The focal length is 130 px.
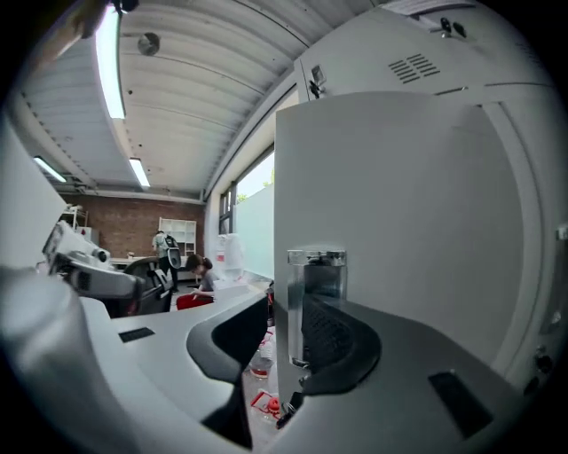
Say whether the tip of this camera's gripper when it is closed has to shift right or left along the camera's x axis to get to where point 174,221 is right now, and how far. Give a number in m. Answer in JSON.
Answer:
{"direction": "left", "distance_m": 3.316}

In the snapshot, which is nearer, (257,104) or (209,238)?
(257,104)

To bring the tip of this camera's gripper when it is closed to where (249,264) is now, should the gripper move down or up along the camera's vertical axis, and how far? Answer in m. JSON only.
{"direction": "down", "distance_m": 0.581}

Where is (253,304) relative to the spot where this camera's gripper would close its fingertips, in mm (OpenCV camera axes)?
(-14, -2, -25)

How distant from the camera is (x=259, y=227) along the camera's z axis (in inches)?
78.89

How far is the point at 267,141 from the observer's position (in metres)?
1.672

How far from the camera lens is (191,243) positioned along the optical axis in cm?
366.2

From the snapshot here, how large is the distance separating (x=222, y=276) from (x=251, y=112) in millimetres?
1955

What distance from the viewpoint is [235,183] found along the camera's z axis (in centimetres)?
285.8

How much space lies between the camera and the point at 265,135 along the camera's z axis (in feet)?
5.065

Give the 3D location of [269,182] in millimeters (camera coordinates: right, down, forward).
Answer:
(-218, -662, 1867)

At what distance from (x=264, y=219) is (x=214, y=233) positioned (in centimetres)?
220.0

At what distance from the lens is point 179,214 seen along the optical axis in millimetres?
3497

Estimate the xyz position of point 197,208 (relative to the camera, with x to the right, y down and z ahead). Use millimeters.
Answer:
(-2786, -618, 3838)

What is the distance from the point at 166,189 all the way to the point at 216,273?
12.788ft

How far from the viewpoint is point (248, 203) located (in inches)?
91.11

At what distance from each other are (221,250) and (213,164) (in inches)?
90.91

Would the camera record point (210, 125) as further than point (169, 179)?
No

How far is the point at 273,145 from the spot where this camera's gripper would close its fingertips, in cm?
197.9

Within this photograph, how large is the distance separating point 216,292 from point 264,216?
1143 mm

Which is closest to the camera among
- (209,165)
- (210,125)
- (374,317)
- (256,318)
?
(374,317)

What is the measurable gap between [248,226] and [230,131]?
1592mm

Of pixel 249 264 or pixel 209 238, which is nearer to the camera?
pixel 249 264

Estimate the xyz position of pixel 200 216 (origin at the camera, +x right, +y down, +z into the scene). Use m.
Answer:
(-2.696, -0.362, 3.872)

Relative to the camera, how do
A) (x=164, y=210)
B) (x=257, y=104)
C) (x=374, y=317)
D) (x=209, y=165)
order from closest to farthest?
(x=374, y=317)
(x=257, y=104)
(x=209, y=165)
(x=164, y=210)

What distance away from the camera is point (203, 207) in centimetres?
395.5

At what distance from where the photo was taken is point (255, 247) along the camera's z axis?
2.105 metres
